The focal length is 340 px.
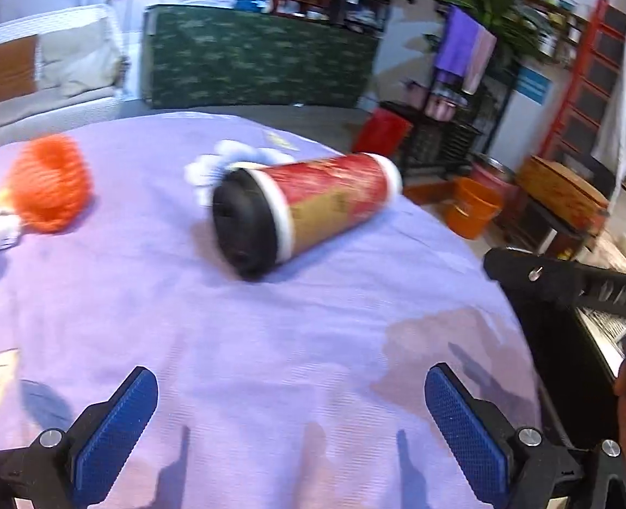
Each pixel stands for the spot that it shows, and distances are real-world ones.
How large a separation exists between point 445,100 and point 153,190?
1647mm

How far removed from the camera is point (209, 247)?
26.7 centimetres

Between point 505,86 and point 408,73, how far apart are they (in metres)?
0.905

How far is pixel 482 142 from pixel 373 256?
241.8 centimetres

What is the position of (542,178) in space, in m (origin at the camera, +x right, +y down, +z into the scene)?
(1.191, -0.410, 1.404)

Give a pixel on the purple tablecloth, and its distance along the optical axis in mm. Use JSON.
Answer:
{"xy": [210, 333], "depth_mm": 191}

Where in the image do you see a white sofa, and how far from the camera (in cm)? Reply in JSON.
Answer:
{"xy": [42, 71], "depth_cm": 104.6}

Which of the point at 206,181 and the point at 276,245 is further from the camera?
the point at 206,181

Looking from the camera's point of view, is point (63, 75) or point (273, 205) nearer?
point (273, 205)

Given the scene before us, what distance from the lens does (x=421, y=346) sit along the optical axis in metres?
0.214

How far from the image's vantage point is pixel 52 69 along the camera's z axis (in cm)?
105.6

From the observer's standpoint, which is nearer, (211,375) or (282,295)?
(211,375)

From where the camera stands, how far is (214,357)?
0.178 m

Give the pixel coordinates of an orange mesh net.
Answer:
(52,189)

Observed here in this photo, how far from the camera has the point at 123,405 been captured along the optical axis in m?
0.077

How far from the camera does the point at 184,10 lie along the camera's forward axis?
159.8cm

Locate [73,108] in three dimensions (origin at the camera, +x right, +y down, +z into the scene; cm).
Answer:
(-90.0, -58.2, 94.5)

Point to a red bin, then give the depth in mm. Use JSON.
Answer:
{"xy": [381, 132], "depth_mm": 1764}

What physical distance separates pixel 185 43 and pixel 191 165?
2.022 meters

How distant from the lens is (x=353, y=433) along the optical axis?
15.3 cm

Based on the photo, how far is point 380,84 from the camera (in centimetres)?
274.0
